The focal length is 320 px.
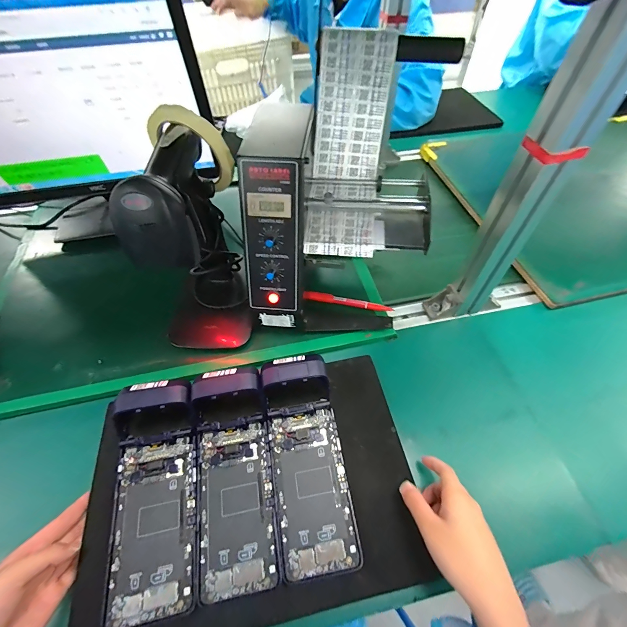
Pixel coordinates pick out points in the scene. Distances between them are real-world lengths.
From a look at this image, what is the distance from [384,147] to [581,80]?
52.4 centimetres

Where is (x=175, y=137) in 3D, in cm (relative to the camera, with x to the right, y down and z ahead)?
(-13.8, -17.7, 32.4)

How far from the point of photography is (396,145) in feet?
2.617

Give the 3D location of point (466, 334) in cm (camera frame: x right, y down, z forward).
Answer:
(23.0, 3.2, 47.9)

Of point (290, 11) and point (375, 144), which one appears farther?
point (290, 11)

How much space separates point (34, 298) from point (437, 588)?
2.215ft

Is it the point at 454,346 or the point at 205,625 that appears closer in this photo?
the point at 205,625

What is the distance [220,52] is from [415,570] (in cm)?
140.9

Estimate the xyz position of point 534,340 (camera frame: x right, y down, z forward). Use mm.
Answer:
(328, 40, 472)

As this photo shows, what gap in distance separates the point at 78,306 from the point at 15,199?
202mm

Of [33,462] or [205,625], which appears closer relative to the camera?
[205,625]

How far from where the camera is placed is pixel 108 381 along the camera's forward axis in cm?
42.6

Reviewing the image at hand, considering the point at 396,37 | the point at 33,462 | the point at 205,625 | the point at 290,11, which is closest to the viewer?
the point at 205,625

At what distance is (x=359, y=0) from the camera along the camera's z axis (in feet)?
2.784

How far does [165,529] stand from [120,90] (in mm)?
547

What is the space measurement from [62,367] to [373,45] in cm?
55.8

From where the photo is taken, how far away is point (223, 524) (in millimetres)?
328

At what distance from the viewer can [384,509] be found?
0.344 metres

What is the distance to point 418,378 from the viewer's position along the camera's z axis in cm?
44.5

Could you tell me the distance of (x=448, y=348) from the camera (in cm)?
47.1

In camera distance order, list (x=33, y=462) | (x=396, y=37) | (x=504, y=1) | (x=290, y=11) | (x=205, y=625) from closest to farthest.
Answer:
(x=205, y=625) → (x=396, y=37) → (x=33, y=462) → (x=290, y=11) → (x=504, y=1)

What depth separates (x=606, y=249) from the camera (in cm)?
56.6

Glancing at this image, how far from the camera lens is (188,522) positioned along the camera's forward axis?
329 millimetres
